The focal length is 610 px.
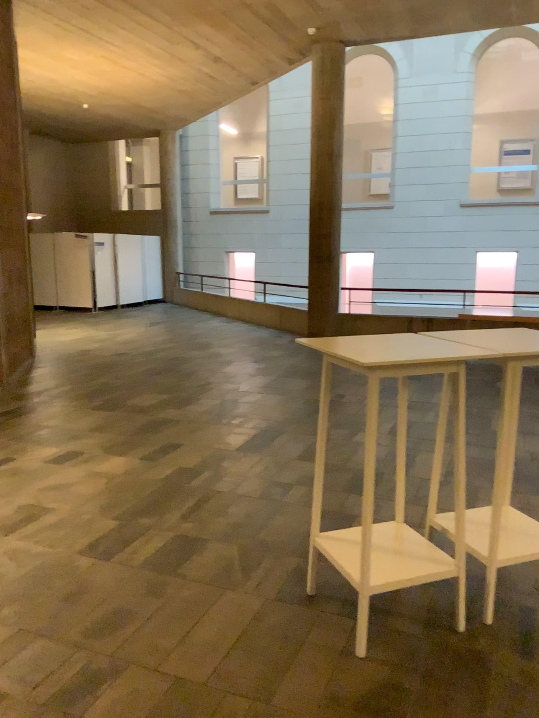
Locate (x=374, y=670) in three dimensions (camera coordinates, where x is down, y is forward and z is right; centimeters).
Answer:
(116, 228, 39)

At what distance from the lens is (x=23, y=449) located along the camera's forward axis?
15.1 ft

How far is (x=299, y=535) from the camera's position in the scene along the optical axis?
338 cm

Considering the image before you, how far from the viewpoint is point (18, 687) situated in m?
2.20

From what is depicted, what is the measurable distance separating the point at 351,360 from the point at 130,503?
80.4 inches

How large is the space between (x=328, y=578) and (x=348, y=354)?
1.13 m

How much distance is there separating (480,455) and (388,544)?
197cm

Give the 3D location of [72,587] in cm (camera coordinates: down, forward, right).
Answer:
(106, 283, -91)

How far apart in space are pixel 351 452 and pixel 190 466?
1.21 m

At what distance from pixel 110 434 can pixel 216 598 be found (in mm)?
2502

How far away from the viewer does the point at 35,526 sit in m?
3.44

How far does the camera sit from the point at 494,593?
9.15ft

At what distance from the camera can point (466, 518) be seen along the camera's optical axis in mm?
2675

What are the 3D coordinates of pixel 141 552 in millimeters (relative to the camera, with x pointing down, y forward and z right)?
(1000, 3146, -659)

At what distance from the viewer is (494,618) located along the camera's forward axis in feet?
8.51

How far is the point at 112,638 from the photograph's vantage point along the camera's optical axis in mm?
2459

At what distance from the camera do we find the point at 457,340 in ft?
7.98

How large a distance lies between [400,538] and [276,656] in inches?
29.0
